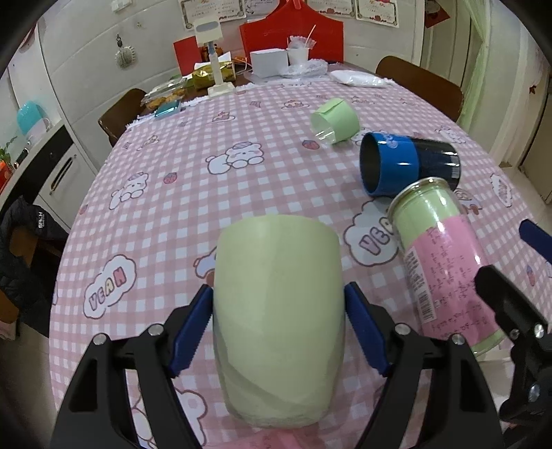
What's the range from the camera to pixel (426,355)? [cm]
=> 6 centimeters
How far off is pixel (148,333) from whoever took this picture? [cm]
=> 7 centimeters
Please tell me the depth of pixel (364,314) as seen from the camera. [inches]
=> 3 inches
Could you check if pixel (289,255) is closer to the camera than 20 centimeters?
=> yes
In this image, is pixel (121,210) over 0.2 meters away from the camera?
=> yes
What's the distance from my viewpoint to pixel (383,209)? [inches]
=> 8 inches
